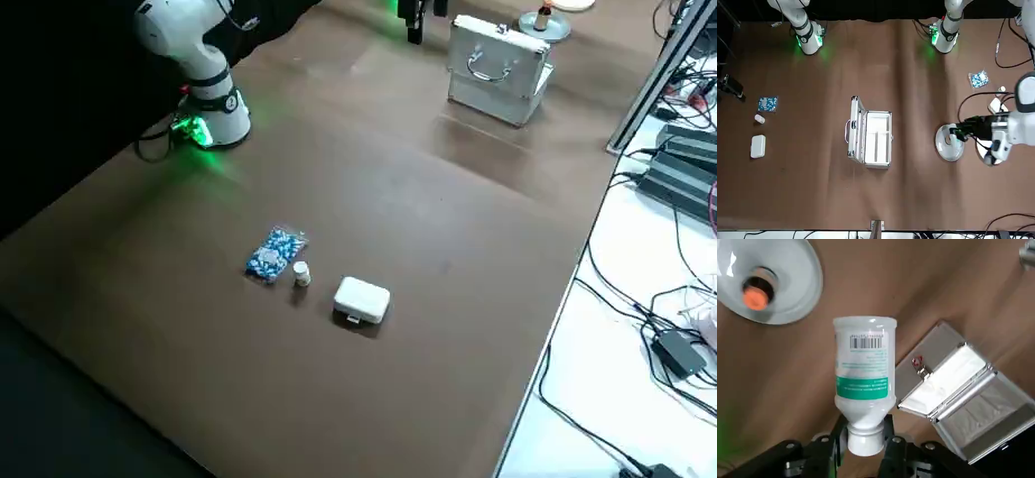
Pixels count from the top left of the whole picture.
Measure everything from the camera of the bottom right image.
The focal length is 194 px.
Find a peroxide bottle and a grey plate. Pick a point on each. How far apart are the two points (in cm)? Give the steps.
Peroxide bottle: pixel (865, 373), depth ≈ 12.5 cm
Grey plate: pixel (792, 279), depth ≈ 35.8 cm
Gap in the image plane ≈ 22.1 cm
Depth gap = 35.8 - 12.5 = 23.3 cm
Straight-line distance = √(gap in the image plane² + depth gap²) = √(22.1² + 23.3²) = 32.1 cm
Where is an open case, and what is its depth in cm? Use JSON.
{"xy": [955, 398], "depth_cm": 58.3}
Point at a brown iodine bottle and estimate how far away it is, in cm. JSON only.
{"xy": [756, 294], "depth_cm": 27.1}
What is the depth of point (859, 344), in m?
0.124
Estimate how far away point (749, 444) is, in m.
0.620
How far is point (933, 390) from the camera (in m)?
0.543
